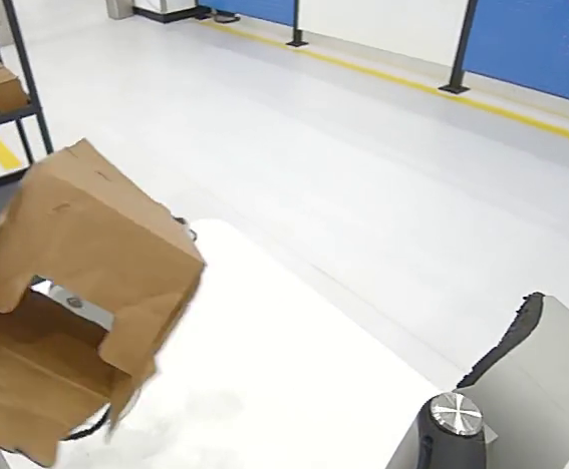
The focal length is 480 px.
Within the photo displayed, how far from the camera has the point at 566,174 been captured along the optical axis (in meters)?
2.218

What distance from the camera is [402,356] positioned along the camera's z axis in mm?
1400

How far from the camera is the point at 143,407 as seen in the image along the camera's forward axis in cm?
54.7

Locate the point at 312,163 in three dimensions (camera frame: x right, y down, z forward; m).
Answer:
(0.099, -0.320, 2.288)

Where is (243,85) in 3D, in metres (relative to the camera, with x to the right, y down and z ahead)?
(-0.297, -0.931, 3.086)

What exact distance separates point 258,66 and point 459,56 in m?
1.284

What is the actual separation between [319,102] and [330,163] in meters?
0.720

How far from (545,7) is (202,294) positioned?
101.24 inches

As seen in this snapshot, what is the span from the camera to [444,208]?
1.997m

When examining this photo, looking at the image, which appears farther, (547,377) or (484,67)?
(484,67)

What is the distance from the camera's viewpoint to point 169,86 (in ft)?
10.054

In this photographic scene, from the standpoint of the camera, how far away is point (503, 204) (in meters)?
2.022

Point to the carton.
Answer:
(88, 266)

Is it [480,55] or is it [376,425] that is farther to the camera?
[480,55]

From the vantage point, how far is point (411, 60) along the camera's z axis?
3306 mm

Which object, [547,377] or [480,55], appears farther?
[480,55]

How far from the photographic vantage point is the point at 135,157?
2.308 meters

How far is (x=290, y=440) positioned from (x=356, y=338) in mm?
176
